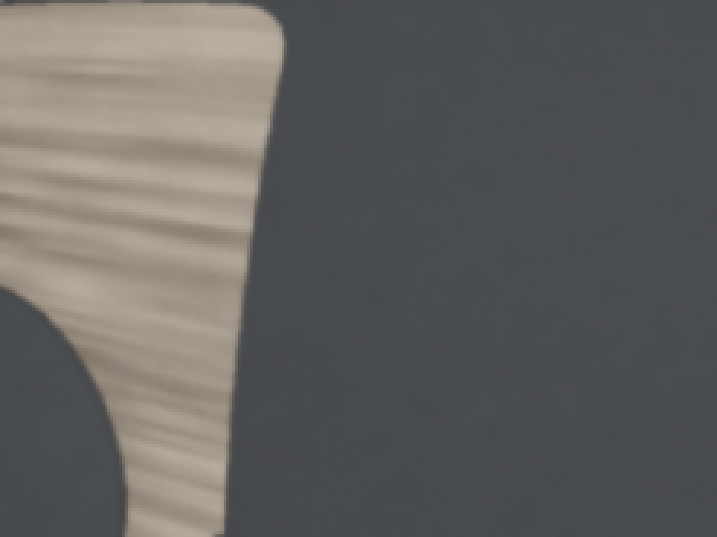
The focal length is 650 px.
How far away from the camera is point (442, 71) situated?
4.84 inches

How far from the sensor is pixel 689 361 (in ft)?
0.380

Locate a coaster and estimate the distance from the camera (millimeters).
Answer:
(4, 442), 146 millimeters

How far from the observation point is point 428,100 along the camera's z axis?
124mm

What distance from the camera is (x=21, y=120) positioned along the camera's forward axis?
0.473 feet

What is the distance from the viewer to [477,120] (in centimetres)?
12.2

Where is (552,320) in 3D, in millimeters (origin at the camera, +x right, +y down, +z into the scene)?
(38, 10, 121)

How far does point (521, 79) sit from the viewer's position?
12.0 cm

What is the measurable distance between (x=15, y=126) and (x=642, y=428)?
0.525ft

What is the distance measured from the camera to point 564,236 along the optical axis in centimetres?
12.0

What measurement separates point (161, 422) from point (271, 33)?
8.7 centimetres

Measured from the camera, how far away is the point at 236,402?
0.136 meters

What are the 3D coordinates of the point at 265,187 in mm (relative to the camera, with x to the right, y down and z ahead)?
(-19, -17, 132)
